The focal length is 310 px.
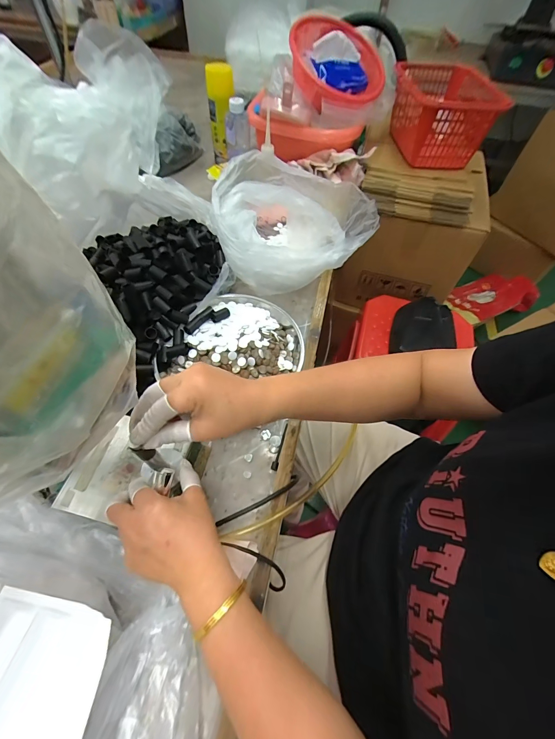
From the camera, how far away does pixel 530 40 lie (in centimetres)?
120.4

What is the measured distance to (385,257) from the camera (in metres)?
0.833

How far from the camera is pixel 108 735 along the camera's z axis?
11.12 inches

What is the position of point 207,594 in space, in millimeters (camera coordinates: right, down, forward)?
(-60, 191, 265)

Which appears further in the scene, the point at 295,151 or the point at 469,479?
the point at 295,151

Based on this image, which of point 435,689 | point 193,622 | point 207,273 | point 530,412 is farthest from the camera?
point 207,273

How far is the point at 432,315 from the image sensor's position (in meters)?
0.740

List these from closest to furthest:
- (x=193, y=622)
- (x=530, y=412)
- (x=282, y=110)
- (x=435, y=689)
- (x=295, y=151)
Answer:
(x=435, y=689)
(x=530, y=412)
(x=193, y=622)
(x=282, y=110)
(x=295, y=151)

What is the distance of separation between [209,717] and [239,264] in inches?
22.20

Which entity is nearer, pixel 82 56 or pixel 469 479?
pixel 469 479

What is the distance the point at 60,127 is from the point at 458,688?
571 millimetres

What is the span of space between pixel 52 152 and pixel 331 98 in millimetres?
594

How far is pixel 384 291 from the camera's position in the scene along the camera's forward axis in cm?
94.3

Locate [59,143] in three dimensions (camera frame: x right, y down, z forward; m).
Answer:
(-0.227, -0.236, 0.325)

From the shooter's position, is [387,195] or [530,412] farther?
[387,195]

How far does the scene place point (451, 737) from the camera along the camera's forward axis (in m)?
0.180

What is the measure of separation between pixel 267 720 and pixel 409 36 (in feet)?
6.241

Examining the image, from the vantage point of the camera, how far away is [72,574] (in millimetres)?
291

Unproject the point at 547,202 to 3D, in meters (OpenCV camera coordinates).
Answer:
(1.010, -0.626, 1.167)

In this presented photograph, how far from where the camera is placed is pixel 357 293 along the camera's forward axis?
3.243 feet

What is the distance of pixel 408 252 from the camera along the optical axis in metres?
0.808

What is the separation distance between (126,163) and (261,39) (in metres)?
1.106

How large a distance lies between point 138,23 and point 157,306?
1.926m
